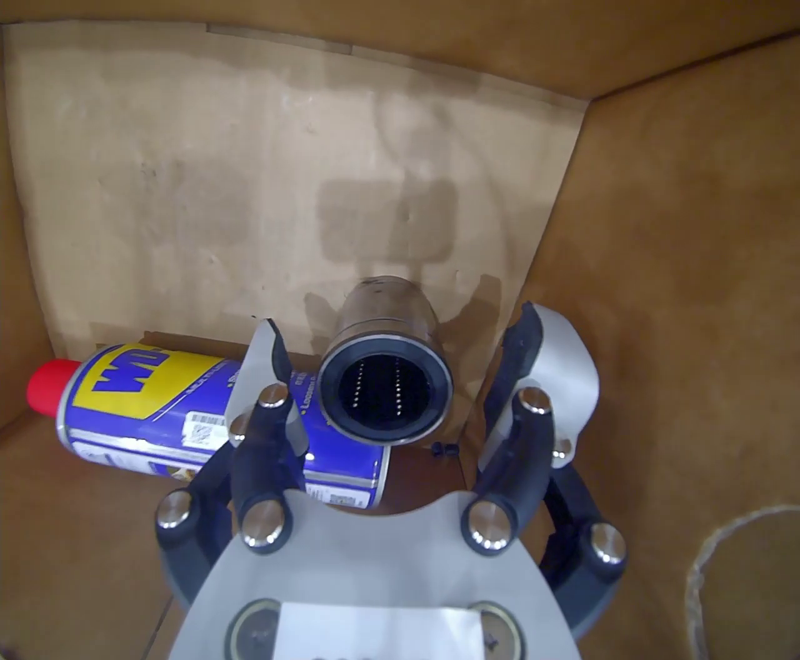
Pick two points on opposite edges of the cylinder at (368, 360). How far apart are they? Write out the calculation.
Actual size ≈ 4.7 cm
Opposite edges: (322, 360), (444, 360)
Size in the image = 444 - 322 = 122 px
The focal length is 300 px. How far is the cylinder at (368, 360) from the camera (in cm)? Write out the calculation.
Distance = focal length × actual size / size in the image = 300 × 4.7 / 122 = 11.6 cm
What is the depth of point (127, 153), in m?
0.141
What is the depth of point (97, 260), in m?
0.164
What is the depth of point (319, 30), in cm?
11.8
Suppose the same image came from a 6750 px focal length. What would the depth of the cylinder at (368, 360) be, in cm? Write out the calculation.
Distance = focal length × actual size / size in the image = 6750 × 4.7 / 122 = 260.0 cm
